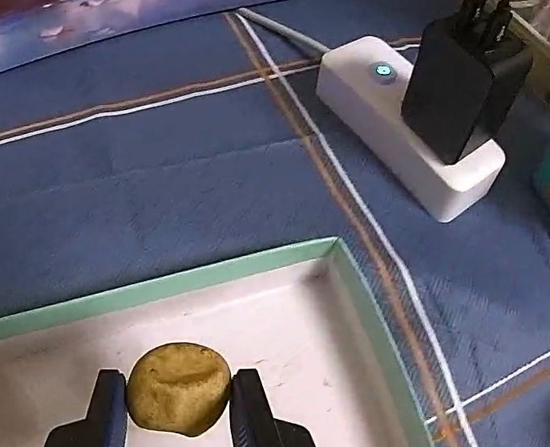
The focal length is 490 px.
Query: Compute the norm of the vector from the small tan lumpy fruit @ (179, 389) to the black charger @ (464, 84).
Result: Around 0.172 m, point to point.
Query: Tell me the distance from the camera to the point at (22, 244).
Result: Around 0.220 m.
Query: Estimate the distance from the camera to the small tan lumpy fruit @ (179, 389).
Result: Maybe 0.106 m.
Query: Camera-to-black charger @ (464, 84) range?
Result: Looks like 0.199 m.
